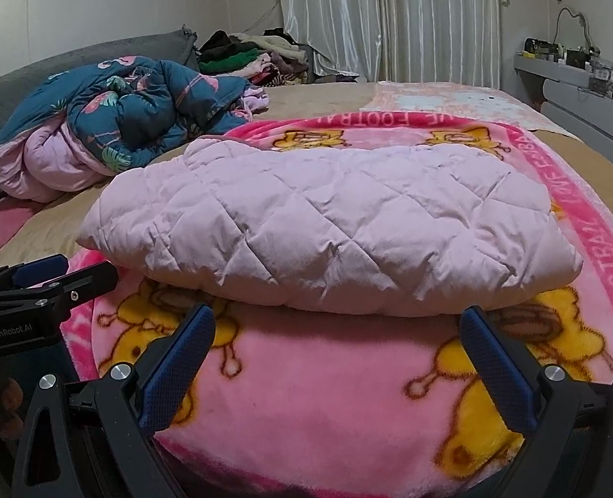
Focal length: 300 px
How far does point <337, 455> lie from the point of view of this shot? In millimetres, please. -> 192 millimetres
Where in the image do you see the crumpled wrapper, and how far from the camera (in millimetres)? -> not in view
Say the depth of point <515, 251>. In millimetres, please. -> 206 millimetres
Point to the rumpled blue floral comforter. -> <142, 111>
